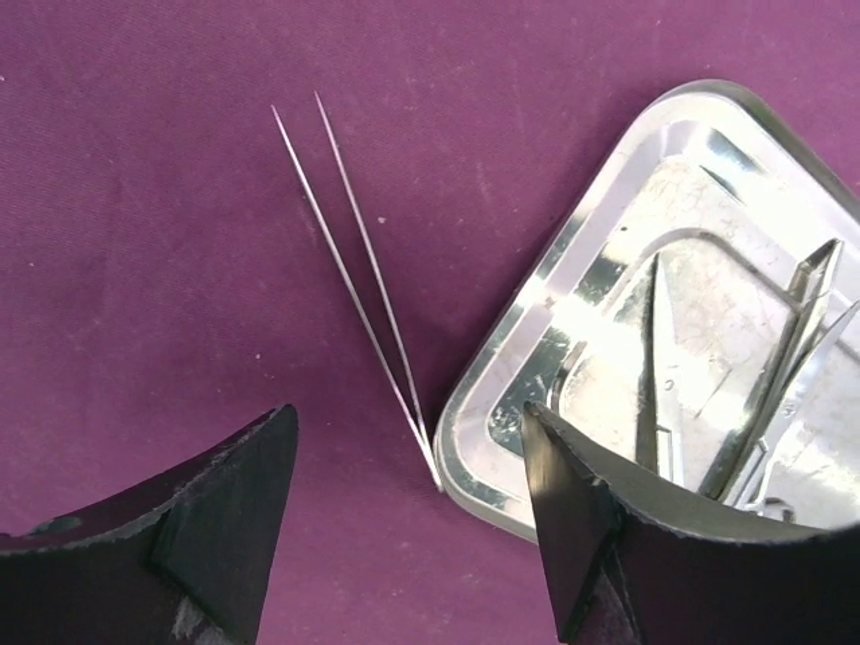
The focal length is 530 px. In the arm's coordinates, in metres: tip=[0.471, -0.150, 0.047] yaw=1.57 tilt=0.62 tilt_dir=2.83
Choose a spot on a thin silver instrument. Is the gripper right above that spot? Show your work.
Thin silver instrument: at (413, 415)
Spot straight below the gripper: (396, 381)
Error right in the picture ~ 0.006 m
Error up in the picture ~ -0.013 m
Picture right, in the arm's axes = (cos(yaw), sin(yaw)) = (cos(1.57), sin(1.57)) = (0.001, 1.000)
Picture up, in the arm's axes = (-sin(yaw), cos(yaw)) = (-1.000, 0.001)
Move = error right * picture right + error up * picture up = 0.006 * (0.001, 1.000) + (-0.013) * (-1.000, 0.001) = (0.013, 0.006) m
New position = tip + move = (0.471, -0.150) + (0.013, 0.006) = (0.484, -0.144) m
Length of the move = sqrt(0.013**2 + 0.006**2) = 0.014 m
Lined up (within 0.02 m)? 0.014 < 0.02, so yes
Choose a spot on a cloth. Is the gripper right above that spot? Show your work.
Cloth: at (175, 301)
Spot straight below the gripper: (396, 381)
Error right in the picture ~ -0.064 m
Error up in the picture ~ 0.029 m
Picture right, in the arm's axes = (cos(yaw), sin(yaw)) = (cos(1.57), sin(1.57)) = (0.001, 1.000)
Picture up, in the arm's axes = (-sin(yaw), cos(yaw)) = (-1.000, 0.001)
Move = error right * picture right + error up * picture up = -0.064 * (0.001, 1.000) + 0.029 * (-1.000, 0.001) = (-0.029, -0.064) m
New position = tip + move = (0.471, -0.150) + (-0.029, -0.064) = (0.442, -0.214) m
Length of the move = sqrt((-0.029)**2 + (-0.064)**2) = 0.070 m
Lined up (within 0.02 m)? 0.070 >= 0.02, so no
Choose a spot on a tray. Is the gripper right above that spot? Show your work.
Tray: at (708, 184)
Spot straight below the gripper: (396, 381)
Error right in the picture ~ 0.109 m
Error up in the picture ~ 0.064 m
Picture right, in the arm's axes = (cos(yaw), sin(yaw)) = (cos(1.57), sin(1.57)) = (0.001, 1.000)
Picture up, in the arm's axes = (-sin(yaw), cos(yaw)) = (-1.000, 0.001)
Move = error right * picture right + error up * picture up = 0.109 * (0.001, 1.000) + 0.064 * (-1.000, 0.001) = (-0.064, 0.109) m
New position = tip + move = (0.471, -0.150) + (-0.064, 0.109) = (0.407, -0.041) m
Length of the move = sqrt((-0.064)**2 + 0.109**2) = 0.126 m
Lined up (within 0.02 m)? 0.126 >= 0.02, so no
